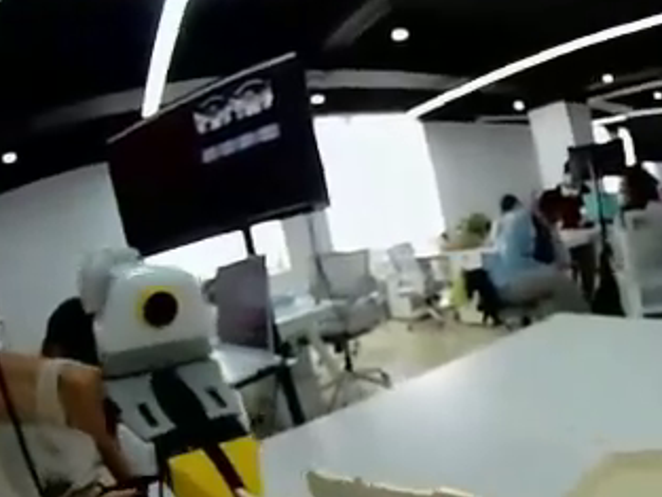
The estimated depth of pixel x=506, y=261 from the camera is 255 centimetres.
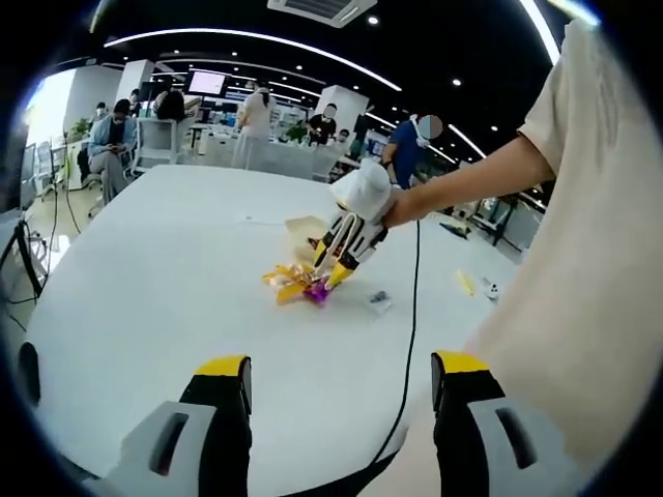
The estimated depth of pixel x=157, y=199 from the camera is 49 centimetres.
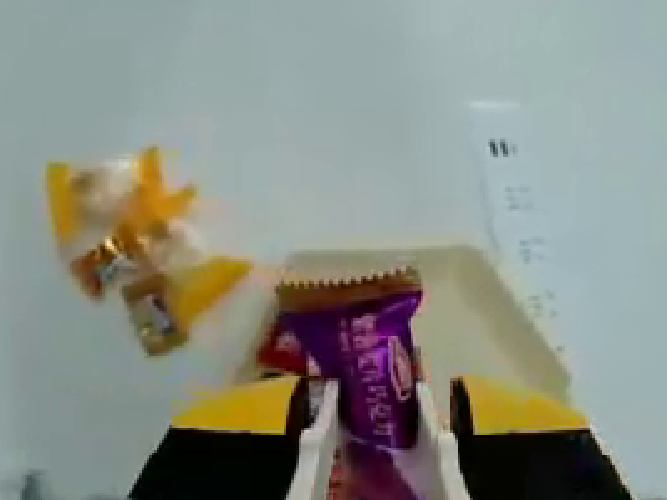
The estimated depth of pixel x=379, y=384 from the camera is 13 centimetres.
